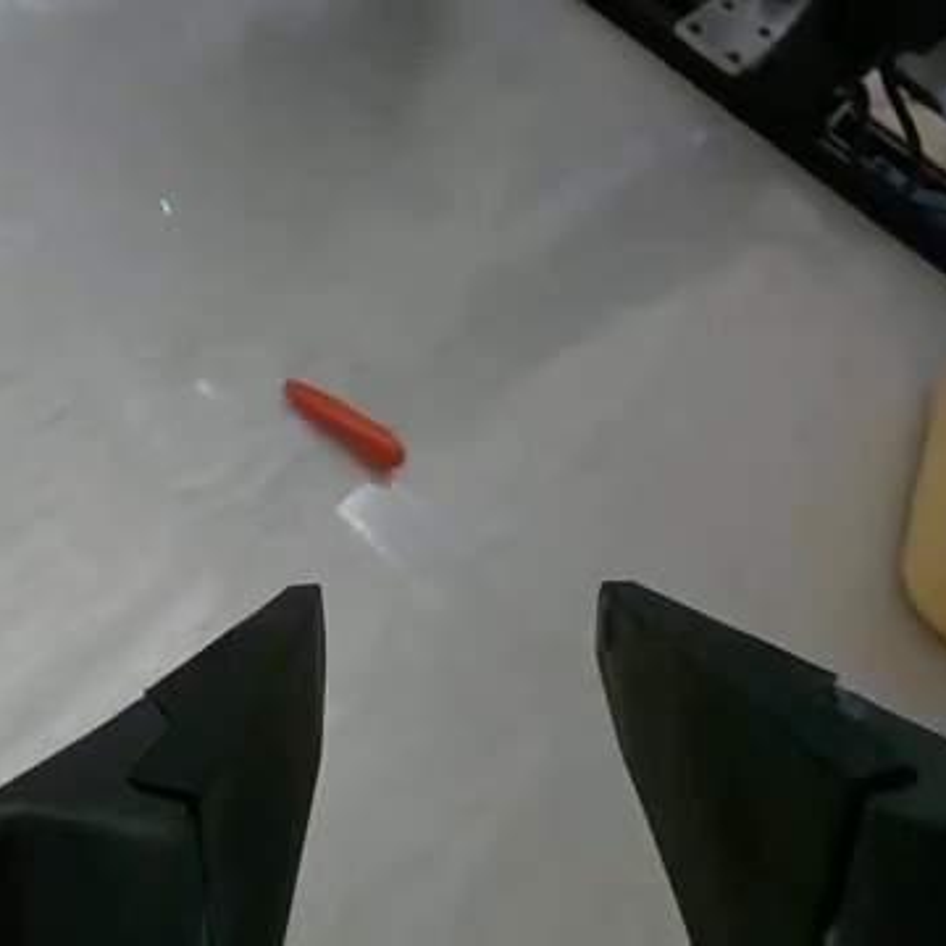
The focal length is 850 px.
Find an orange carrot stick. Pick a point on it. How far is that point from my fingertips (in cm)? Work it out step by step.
Where the fingertips would meet: pixel (456, 630), depth ≈ 11.0 cm
Orange carrot stick: pixel (356, 432), depth ≈ 33.1 cm
Ahead = object depth − fingertip depth = 33.1 − 11.0 = 22.1 cm
Right of the fingertips ≈ -1.8 cm
Down from the fingertips ≈ -3.8 cm
Distance = √(ahead² + right² + down²) = √(22.1² + (-1.8)² + (-3.8)²) = 22.5 cm
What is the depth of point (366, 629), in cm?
30.1
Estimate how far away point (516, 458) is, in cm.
35.7
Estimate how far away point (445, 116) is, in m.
0.46
